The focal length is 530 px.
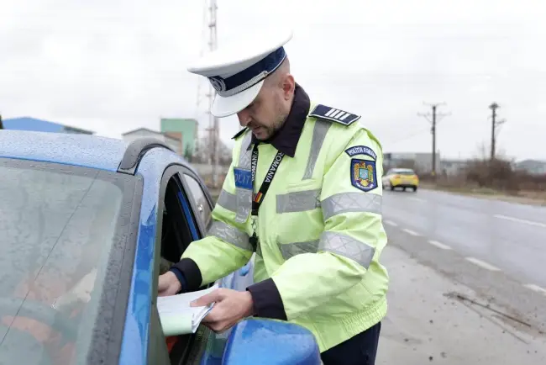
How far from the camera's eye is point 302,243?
5.98 ft

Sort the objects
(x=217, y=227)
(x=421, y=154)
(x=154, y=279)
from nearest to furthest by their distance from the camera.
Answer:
(x=154, y=279) → (x=217, y=227) → (x=421, y=154)

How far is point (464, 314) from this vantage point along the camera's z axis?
5.30 m

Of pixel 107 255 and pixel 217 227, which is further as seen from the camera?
pixel 217 227

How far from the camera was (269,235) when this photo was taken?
6.13ft

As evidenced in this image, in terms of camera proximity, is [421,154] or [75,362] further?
[421,154]

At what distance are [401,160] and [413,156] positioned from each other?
998cm

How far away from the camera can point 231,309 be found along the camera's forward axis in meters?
1.49

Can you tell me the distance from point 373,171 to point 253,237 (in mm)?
553

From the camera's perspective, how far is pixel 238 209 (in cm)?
204

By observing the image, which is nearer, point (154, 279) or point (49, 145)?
point (154, 279)

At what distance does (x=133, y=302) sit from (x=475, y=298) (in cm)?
541

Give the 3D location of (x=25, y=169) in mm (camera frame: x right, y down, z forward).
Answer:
(-751, -40, 1621)

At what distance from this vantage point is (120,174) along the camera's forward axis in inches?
62.3

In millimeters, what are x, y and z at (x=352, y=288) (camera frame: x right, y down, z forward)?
(274, 365, 1848)

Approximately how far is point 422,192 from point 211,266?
101 ft

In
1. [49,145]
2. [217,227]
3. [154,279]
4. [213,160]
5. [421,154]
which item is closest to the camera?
[154,279]

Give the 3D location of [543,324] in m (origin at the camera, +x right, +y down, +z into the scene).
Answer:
(2.52, 1.32, 4.98)

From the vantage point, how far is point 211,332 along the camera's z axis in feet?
5.60

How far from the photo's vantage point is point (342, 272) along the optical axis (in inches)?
62.4

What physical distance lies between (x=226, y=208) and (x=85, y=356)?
105cm

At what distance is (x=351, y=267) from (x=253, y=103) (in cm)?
61

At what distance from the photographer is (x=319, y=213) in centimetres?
180
